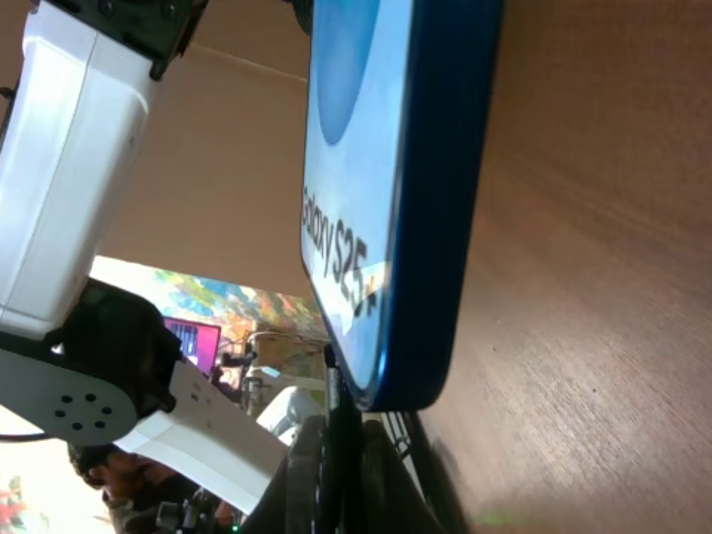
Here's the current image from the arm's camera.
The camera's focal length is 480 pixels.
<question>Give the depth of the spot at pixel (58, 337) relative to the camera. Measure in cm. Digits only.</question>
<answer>28.9</answer>
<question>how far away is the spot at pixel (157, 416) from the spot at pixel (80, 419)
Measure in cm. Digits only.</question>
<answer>4.7</answer>
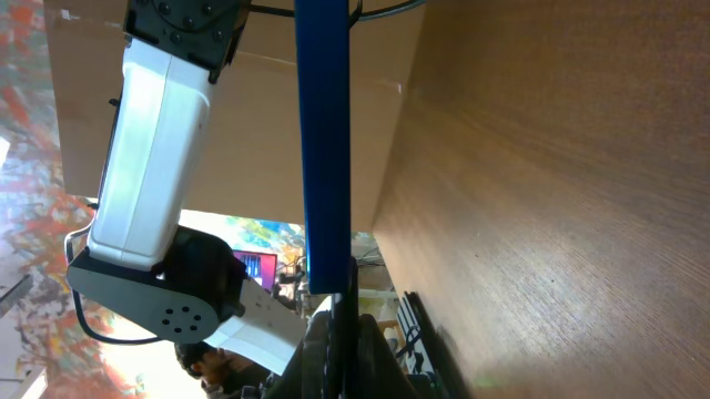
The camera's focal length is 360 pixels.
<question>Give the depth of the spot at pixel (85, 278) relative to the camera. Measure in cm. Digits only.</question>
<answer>28.6</answer>
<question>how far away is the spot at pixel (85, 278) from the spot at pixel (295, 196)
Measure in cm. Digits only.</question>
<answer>63.8</answer>
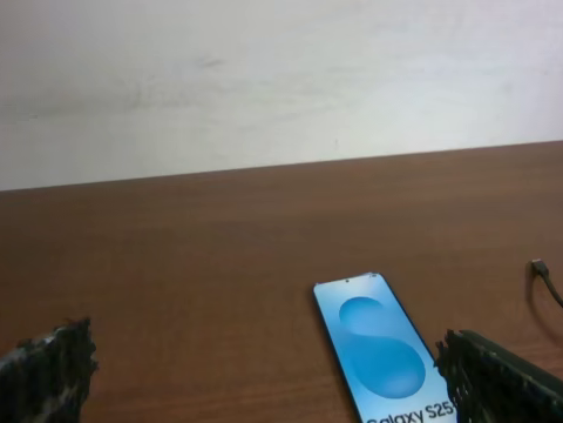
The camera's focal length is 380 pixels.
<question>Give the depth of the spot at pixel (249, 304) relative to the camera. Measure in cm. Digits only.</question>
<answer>37.8</answer>
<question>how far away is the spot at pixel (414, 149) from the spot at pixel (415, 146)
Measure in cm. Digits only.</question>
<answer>0.6</answer>
